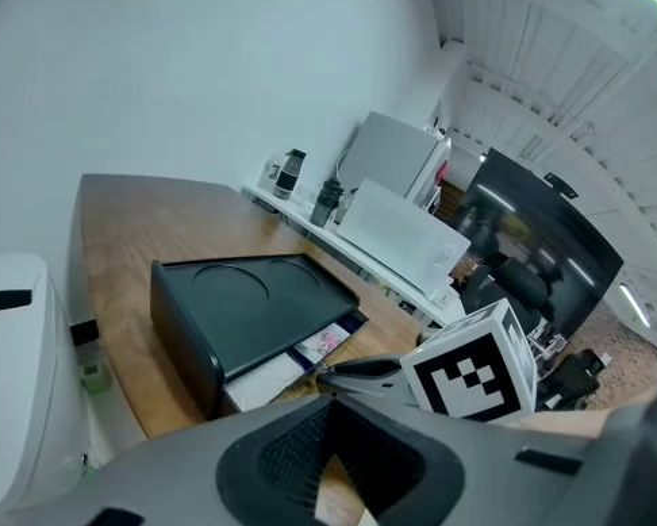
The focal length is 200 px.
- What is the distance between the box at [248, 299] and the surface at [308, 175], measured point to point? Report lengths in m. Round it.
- 1.23 metres
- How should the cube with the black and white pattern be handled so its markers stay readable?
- Avoid covering or smudging its patterned faces.
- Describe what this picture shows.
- A wide-angle view from a gripper shows a wooden table with a dark tray-topped object on it, a cube with black and white markers in front, and a white shelf with bottles and a large dark screen in the background.
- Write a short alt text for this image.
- Gripper's view of a wooden table and a marker cube in a white-walled room.
